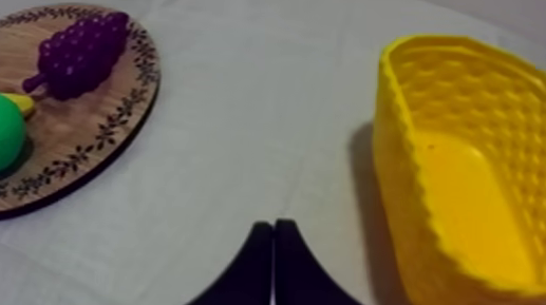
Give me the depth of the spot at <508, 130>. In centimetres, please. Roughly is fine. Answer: 35 centimetres
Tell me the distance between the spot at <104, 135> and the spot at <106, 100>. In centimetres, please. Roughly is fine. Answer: 5 centimetres
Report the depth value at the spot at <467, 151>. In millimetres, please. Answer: 373 millimetres
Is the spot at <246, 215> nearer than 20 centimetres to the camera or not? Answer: no
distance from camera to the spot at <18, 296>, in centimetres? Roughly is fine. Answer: 23 centimetres
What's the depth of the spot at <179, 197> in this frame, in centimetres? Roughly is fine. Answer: 31 centimetres
